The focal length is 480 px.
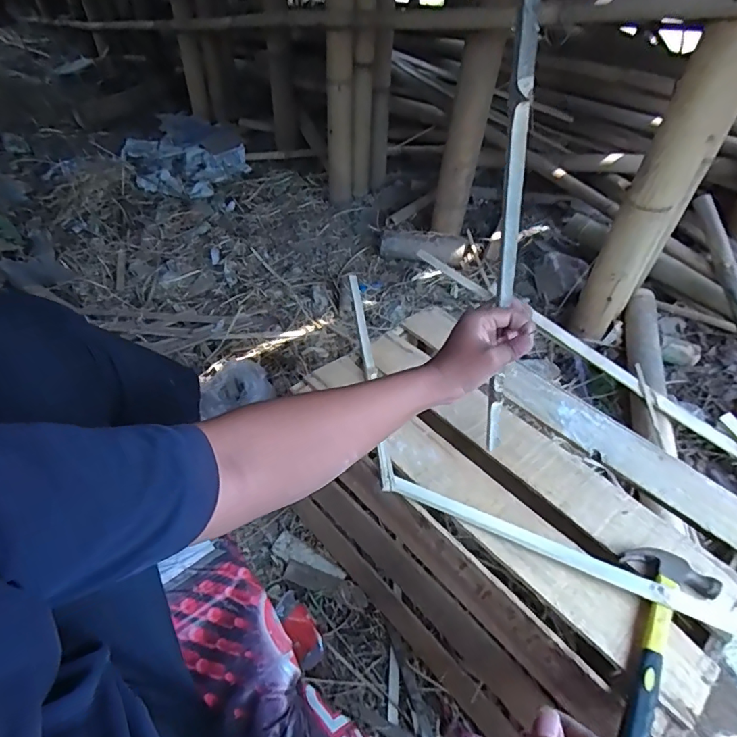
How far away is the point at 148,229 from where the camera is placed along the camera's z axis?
1.528 metres

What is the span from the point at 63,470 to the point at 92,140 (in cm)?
209.8

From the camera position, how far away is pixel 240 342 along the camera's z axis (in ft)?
4.053

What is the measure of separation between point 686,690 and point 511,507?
0.233m

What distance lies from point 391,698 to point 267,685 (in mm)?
316

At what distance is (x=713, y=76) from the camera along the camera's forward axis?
3.033 ft

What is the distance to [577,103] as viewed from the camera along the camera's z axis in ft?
5.434

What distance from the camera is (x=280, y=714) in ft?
1.810

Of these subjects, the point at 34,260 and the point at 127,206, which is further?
the point at 127,206

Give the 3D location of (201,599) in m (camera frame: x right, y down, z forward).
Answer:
(-0.216, 0.295, 0.610)

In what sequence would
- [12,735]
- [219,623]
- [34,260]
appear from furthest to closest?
[34,260], [219,623], [12,735]

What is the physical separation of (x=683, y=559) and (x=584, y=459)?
0.164 meters

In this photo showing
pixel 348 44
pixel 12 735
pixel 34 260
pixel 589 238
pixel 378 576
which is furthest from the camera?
pixel 589 238

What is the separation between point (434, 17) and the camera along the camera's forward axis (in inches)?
51.12

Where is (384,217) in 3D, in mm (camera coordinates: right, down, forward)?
(45, -496, 1583)

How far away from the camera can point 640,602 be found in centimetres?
58.2

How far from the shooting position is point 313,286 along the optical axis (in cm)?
144.5

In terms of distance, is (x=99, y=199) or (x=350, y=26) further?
(x=99, y=199)

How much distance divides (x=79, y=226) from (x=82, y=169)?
0.870ft

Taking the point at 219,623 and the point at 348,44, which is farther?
the point at 348,44

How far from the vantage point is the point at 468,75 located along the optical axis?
127.5 centimetres

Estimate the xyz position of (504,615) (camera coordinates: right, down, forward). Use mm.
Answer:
(154, 286, 589)

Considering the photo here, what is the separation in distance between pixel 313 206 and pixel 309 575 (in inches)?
52.13
